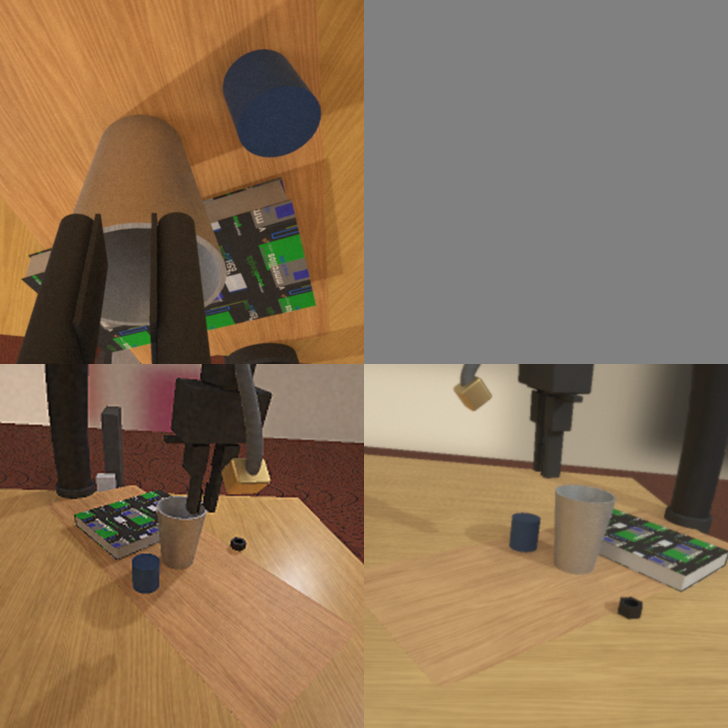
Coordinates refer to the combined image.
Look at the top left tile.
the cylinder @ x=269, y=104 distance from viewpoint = 17.8 cm
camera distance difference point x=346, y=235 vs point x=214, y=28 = 12.4 cm
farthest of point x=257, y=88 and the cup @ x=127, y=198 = point x=257, y=88
